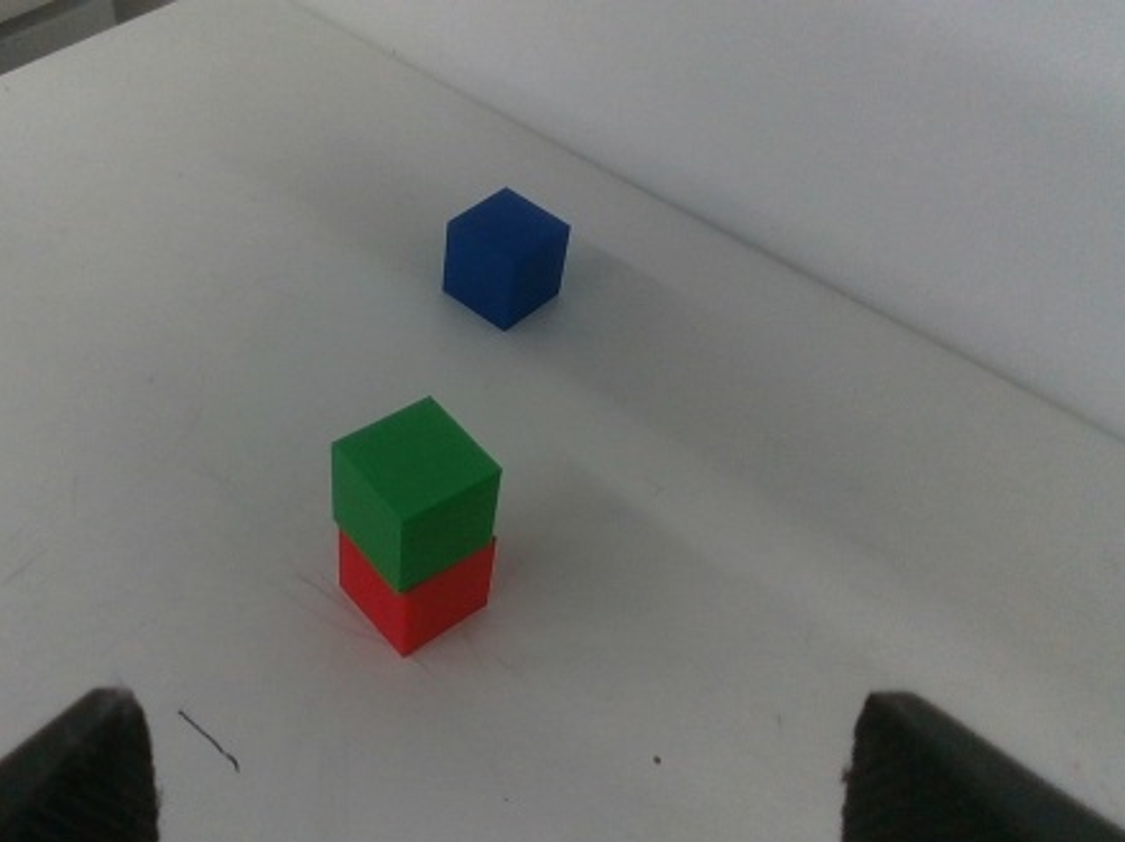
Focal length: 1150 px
Can you estimate how wide the blue cube at (x=506, y=258) actually is?
1. 5.7 in
2. 3.1 in
3. 10.6 in
4. 1.7 in
-> 2
How far is the red cube at (x=417, y=598) from where the picture was taken?
1. 19.2 in
2. 40.1 in
3. 9.2 in
-> 1
Can you tell how far the green cube at (x=417, y=480) is from the camera?
1. 17.9 in
2. 8.3 in
-> 1
